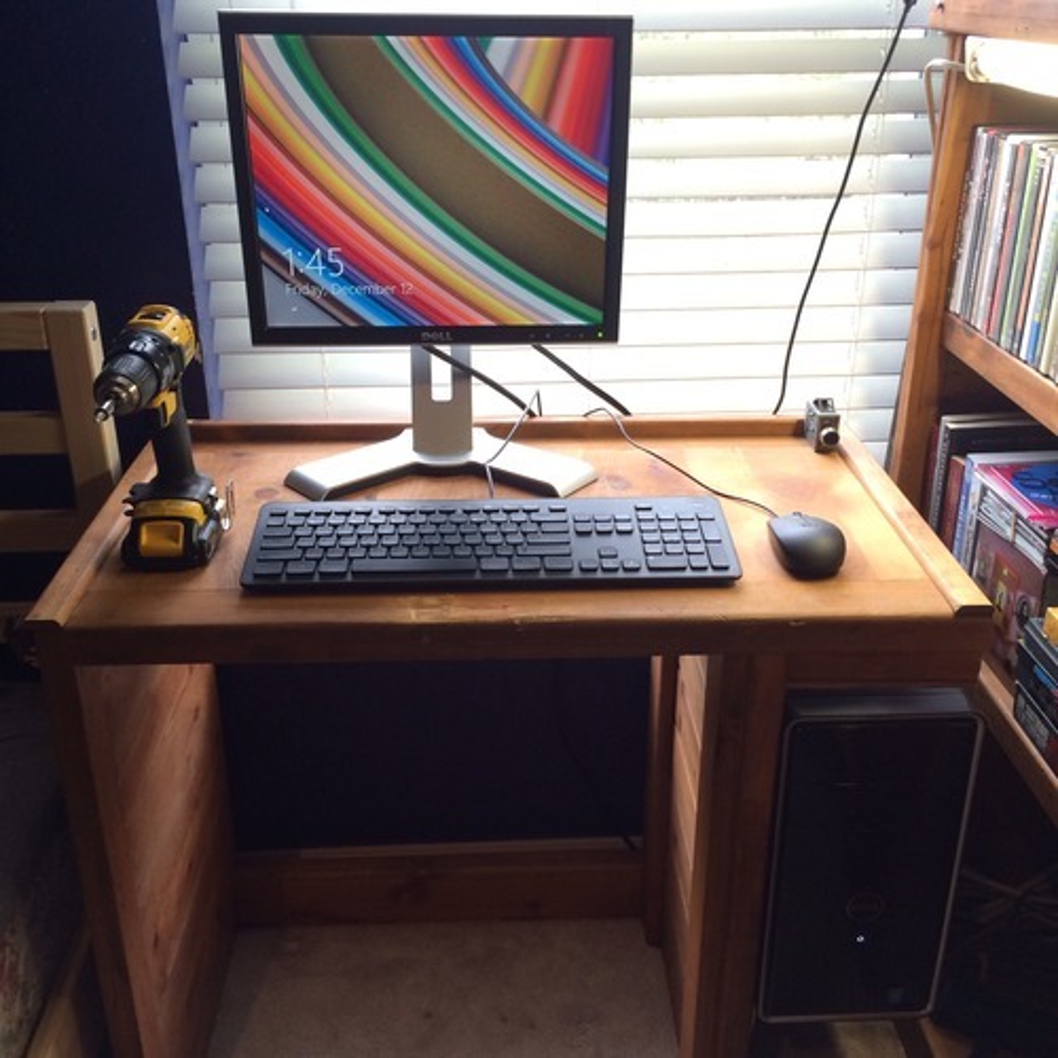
The actual length of the cordless drill near <176, 483> is close to 0.24 m.
Width-wise, the computer monitor near <432, 206> comes in at 0.37 m.
The estimated width of the cordless drill near <176, 483> is 0.08 m.
The computer tower near <864, 849> measures 0.17 m across.
The distance of the black keyboard near <487, 546> from the computer tower near <864, 849> is about 0.45 m.
